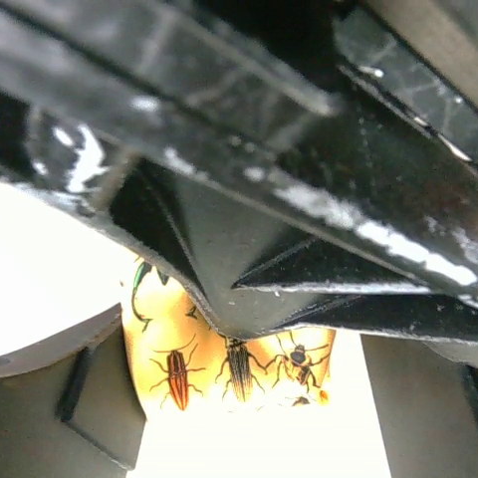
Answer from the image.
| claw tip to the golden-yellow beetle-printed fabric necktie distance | 1.8 inches. |
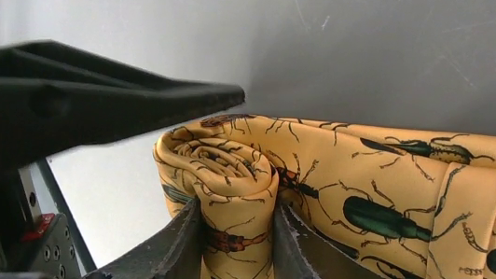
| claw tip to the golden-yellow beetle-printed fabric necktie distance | 2.9 inches. |
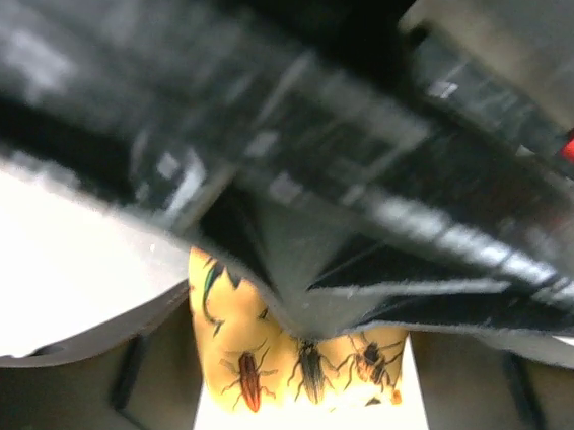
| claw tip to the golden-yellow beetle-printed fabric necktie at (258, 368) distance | 1.8 inches. |
